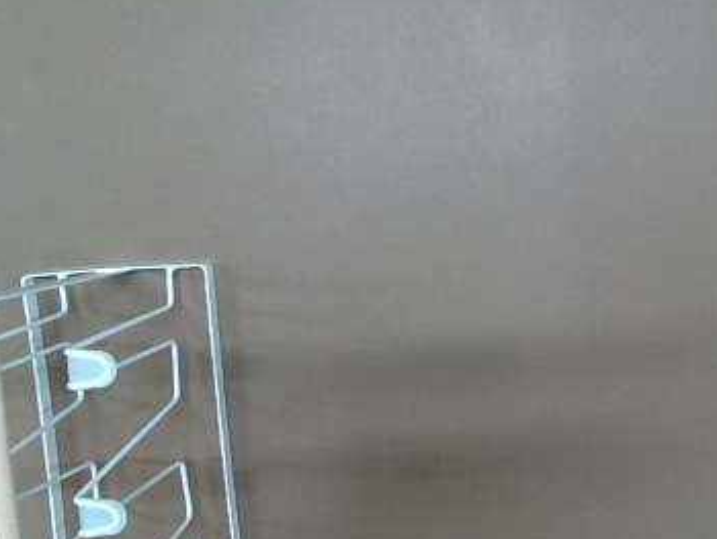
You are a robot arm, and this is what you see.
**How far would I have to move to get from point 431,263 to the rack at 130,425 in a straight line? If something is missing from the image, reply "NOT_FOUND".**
Around 0.246 metres

